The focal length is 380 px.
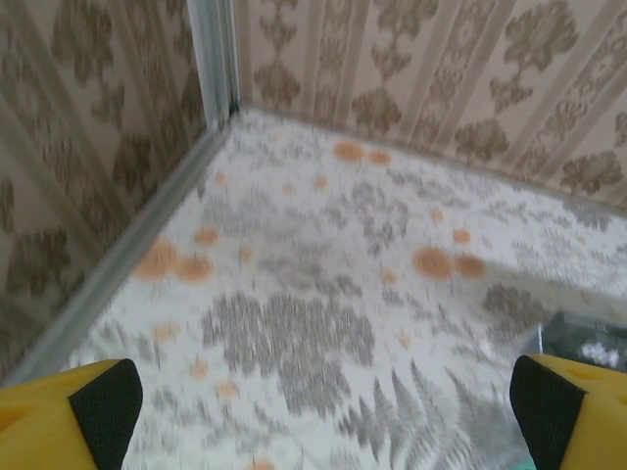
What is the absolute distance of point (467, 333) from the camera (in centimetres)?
35.8

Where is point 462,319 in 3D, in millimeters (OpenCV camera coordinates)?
(140, 81, 365)

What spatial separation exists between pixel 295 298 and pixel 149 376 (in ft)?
0.457

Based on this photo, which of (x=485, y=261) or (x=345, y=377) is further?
(x=485, y=261)

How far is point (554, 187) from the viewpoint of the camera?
1.666 ft

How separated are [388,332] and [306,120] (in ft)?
1.044

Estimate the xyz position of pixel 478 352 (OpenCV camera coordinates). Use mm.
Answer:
(148, 107, 347)

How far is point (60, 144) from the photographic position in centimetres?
32.1

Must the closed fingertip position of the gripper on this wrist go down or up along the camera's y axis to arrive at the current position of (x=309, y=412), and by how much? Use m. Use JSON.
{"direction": "down", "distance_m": 0.107}

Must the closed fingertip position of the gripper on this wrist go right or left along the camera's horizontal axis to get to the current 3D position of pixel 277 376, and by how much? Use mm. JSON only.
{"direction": "left", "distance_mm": 34}

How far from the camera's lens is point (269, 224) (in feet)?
1.344

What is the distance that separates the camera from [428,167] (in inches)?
19.15

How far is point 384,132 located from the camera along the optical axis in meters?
0.528

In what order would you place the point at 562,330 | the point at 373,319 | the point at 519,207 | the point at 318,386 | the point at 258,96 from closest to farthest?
the point at 562,330
the point at 318,386
the point at 373,319
the point at 519,207
the point at 258,96

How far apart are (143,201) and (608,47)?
527 mm

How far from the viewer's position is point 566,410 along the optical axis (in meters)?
0.073

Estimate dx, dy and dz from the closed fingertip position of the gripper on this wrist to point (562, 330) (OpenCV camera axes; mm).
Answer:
(163, 29, 159)

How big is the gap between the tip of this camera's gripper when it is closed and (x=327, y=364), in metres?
0.246

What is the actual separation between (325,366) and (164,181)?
0.323 m

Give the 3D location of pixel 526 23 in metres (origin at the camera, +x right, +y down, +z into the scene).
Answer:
(0.211, -0.213, 0.379)

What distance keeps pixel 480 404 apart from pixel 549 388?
0.280m

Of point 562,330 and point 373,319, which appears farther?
point 373,319

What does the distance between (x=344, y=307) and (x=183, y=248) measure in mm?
170

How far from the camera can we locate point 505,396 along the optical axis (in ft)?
1.070

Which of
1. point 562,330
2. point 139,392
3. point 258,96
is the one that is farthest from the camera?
point 258,96

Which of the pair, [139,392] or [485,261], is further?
[485,261]

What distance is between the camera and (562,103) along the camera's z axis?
0.424 m
